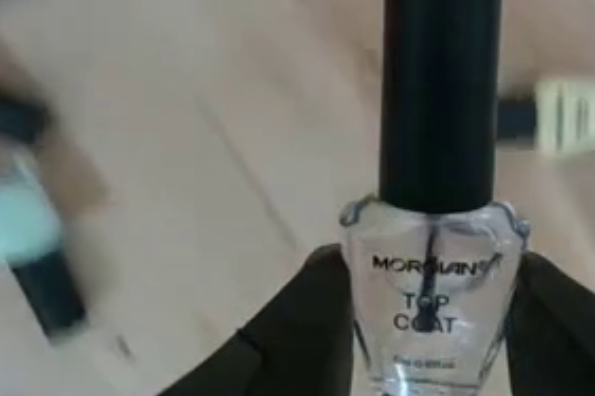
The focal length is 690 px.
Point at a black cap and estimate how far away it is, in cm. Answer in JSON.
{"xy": [441, 34], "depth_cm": 8.7}
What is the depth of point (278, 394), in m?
0.06
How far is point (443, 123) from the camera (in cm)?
9.3
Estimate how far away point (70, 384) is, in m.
0.25
